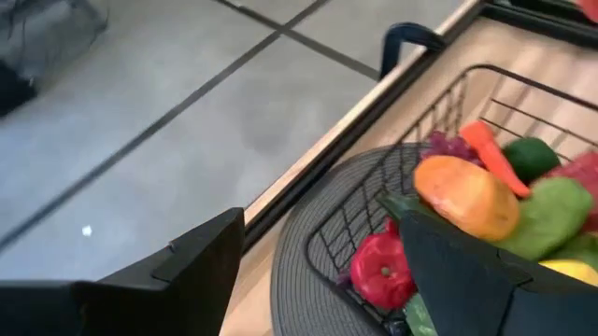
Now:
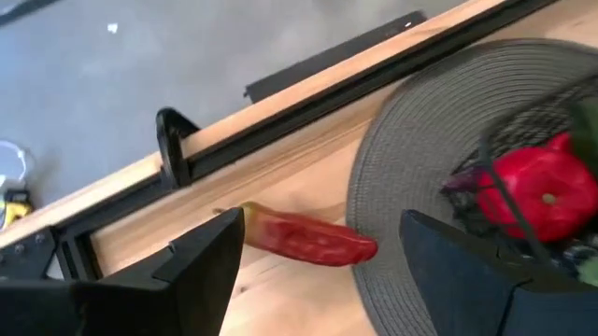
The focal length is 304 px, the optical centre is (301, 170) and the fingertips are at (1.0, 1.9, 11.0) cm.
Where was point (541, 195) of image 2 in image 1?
[380, 270]
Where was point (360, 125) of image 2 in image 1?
[266, 259]
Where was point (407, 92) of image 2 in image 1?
[293, 222]
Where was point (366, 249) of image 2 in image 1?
out of view
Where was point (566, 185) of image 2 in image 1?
[391, 256]
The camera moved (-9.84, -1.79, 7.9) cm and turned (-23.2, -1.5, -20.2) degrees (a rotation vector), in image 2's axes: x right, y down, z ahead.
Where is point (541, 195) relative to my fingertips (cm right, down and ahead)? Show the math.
Match in image 1: (380, 270)
Lens distortion: small
Corrected for the turn = (380, 270) rotated by (23.2, 1.5, 20.2) degrees = (367, 167)
Parallax in x = 367 - 541 = -174 px
Pixels from centre = 367 - 301 = 66 px
Depth = (focal length · move right - pixels from centre · move ahead) / parallax = (304 · (-9.84) - 66 · 7.9) / (-174) = (-2991.36 - 521.4) / (-174) = -3512.76 / (-174) = 20.2 cm
Right of the camera ≈ 16.2 cm
Down from the camera ≈ 1.7 cm
Offset = (right, down, depth) - fingertips = (16.2, 1.7, 20.2) - (1.0, 1.9, 11.0) = (15.2, -0.2, 9.2) cm
Is that point where the fingertips would close? no
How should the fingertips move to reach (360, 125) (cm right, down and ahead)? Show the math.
Match in image 1: (266, 259)
Lens distortion: small
Corrected for the turn = (266, 259) rotated by (23.2, 1.5, 20.2) degrees = (268, 120)
Parallax in x = 268 - 360 = -92 px
Pixels from centre = 268 - 301 = -33 px
Depth = (focal length · move right - pixels from centre · move ahead) / parallax = (304 · (-9.84) - (-33) · 7.9) / (-92) = (-2991.36 - (-260.7)) / (-92) = -2730.66 / (-92) = 29.7 cm
Right of the camera = (x - centre x) · depth / focal length = (360 - 301) · 29.7 / 304 = 5.8 cm
Down from the camera = (y - centre y) · depth / focal length = (125 - 170) · 29.7 / 304 = -4.4 cm
Offset = (right, down, depth) - fingertips = (5.8, -4.4, 29.7) - (1.0, 1.9, 11.0) = (4.8, -6.3, 18.7) cm
Is that point where the fingertips would close? no
